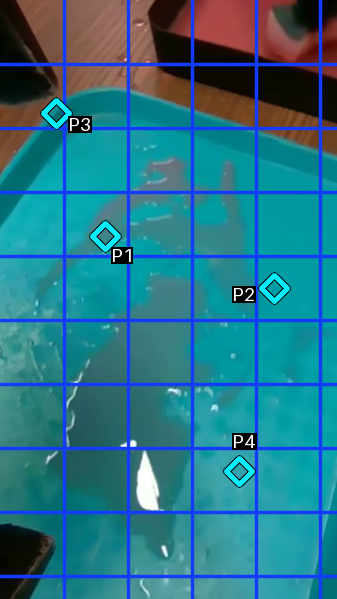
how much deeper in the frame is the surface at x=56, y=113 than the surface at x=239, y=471 11.3 cm
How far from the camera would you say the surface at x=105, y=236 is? 32.8 cm
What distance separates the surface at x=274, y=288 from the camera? 30.9 cm
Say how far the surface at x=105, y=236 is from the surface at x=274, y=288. 12.8 cm
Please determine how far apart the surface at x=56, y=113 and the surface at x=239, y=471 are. 30.5 cm
